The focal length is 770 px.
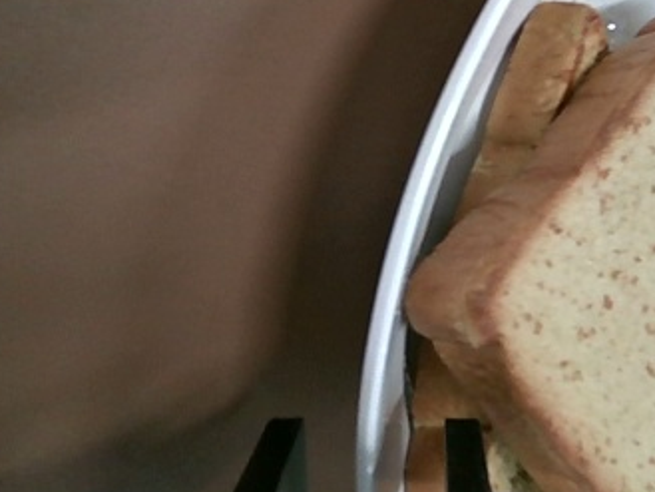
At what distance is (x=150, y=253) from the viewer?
12.9cm

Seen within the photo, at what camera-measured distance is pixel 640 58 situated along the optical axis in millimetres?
174

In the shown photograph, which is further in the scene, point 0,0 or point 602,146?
point 602,146

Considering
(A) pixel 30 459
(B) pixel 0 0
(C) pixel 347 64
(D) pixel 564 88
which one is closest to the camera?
(B) pixel 0 0

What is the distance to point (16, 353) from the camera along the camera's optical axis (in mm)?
117

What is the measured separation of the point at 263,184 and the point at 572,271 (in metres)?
0.063

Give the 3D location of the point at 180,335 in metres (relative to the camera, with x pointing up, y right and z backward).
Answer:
(-0.015, -0.025, -0.140)

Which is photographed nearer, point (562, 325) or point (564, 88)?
point (562, 325)

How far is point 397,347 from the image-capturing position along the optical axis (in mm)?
147

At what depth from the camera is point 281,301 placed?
0.157 m

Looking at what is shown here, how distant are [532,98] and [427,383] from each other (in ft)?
0.229

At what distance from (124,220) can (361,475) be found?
0.059 m

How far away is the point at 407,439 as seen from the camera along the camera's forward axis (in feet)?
0.555

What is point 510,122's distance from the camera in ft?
0.583

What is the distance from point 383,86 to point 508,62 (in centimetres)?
4.3

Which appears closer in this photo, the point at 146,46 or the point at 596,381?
the point at 146,46

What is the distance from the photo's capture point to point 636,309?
165 millimetres

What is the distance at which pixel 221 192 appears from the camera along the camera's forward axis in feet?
0.446

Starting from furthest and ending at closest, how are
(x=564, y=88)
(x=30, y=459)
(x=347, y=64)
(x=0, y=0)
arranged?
(x=564, y=88) > (x=347, y=64) > (x=30, y=459) > (x=0, y=0)

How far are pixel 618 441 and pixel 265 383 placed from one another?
0.075 meters

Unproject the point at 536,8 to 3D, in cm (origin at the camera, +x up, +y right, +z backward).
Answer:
(5.8, 5.1, -18.1)

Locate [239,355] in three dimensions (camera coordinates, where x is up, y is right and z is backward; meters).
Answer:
(-0.020, -0.016, -0.152)

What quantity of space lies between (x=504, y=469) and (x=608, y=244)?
0.174 feet
